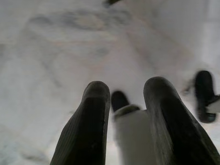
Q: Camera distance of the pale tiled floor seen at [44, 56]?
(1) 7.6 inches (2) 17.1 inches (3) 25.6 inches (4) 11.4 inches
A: (3) 25.6 inches
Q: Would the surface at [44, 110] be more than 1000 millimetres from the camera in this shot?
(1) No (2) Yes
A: (1) No
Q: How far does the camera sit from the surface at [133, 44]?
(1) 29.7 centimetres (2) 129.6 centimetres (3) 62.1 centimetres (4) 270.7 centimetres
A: (3) 62.1 centimetres
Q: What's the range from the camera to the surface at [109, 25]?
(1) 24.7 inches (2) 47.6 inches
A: (1) 24.7 inches
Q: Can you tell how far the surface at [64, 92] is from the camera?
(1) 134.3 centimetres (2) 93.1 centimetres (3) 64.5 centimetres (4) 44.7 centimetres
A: (3) 64.5 centimetres
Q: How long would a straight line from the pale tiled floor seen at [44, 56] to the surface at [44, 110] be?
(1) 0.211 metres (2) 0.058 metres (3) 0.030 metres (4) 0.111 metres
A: (1) 0.211 metres
